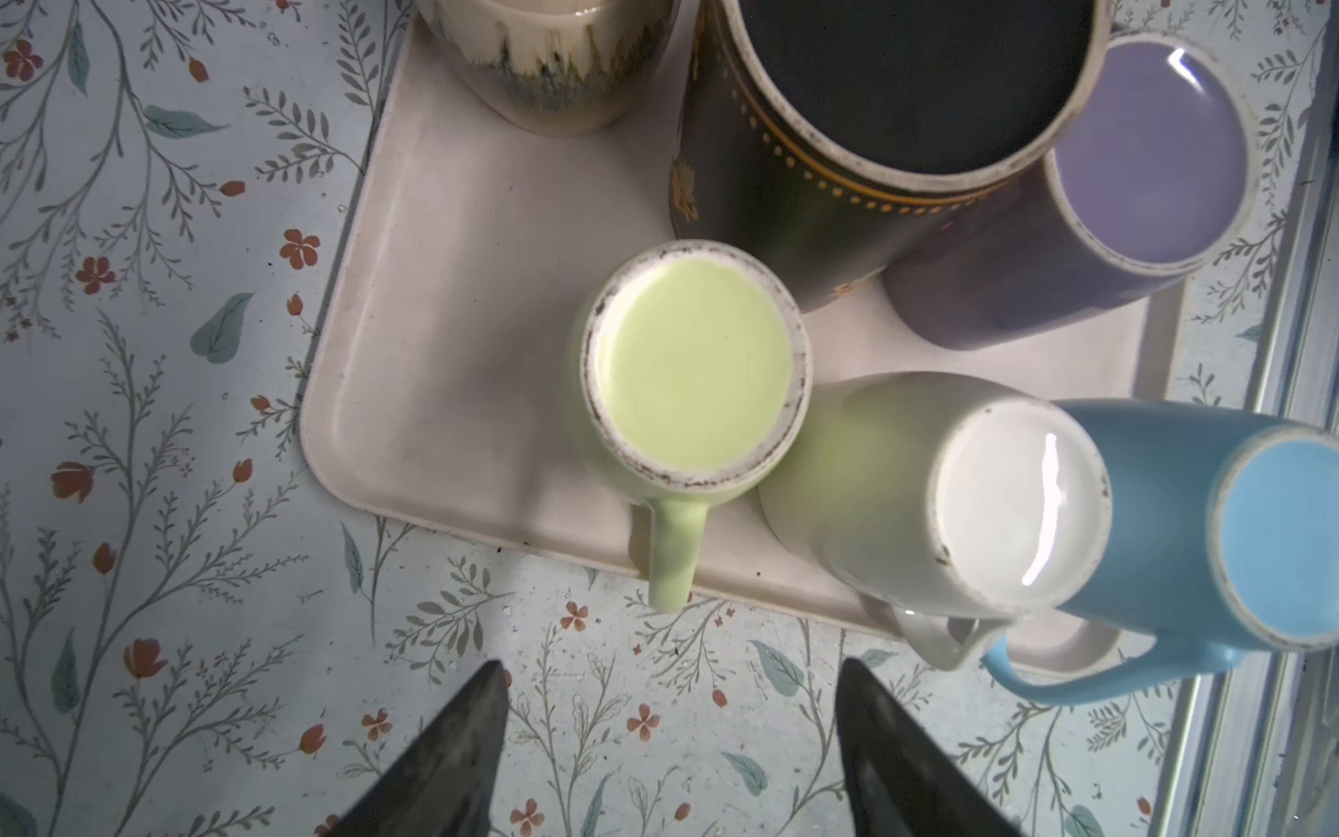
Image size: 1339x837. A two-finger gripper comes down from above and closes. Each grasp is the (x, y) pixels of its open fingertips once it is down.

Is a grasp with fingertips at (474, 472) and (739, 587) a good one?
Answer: No

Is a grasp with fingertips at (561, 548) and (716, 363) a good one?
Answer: No

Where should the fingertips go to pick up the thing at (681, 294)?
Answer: [[526, 399], [791, 484]]

